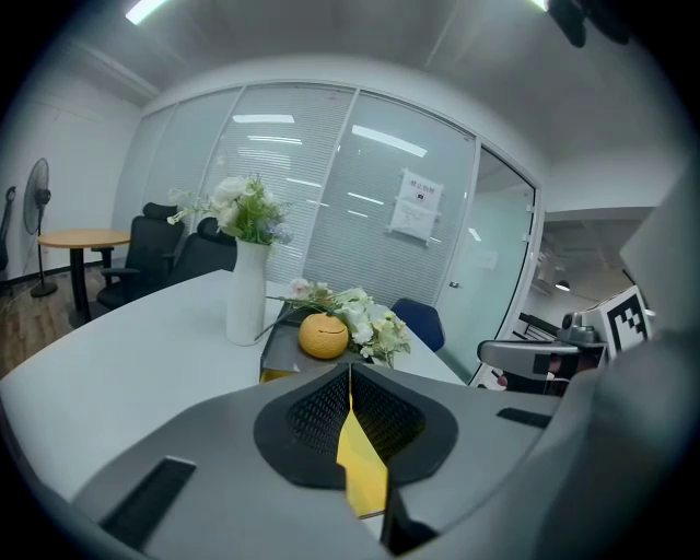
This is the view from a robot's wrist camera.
<question>Tell me how far into the scene the surface at (435, 276) sits, measured from the camera. Use millimeters.</question>
<answer>approx. 1218 mm</answer>
<question>Which of the surface at (433, 246) and the surface at (360, 434) is the camera farther from?</question>
<answer>the surface at (433, 246)</answer>
<question>Between the surface at (360, 434) and the surface at (323, 182), how far is it (millimeters)?</question>
<answer>approx. 1307 mm</answer>
